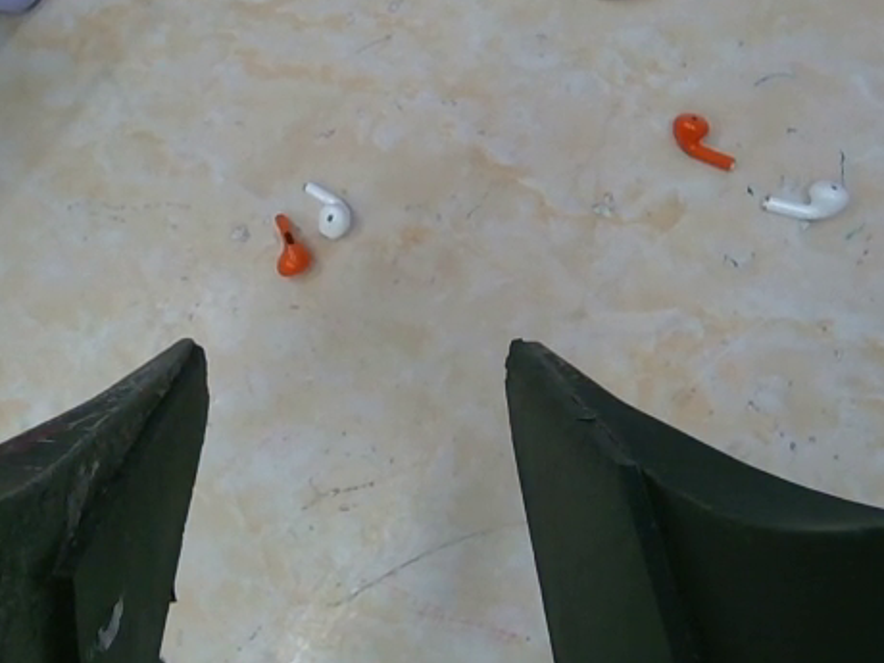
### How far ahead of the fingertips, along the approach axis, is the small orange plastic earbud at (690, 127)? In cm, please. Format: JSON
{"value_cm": 17.5}

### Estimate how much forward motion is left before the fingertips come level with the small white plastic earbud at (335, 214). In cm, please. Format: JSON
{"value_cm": 15.6}

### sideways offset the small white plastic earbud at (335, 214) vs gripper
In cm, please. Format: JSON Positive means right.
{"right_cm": -1.7}

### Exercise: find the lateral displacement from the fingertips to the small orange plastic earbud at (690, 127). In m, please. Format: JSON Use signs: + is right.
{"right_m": 0.142}

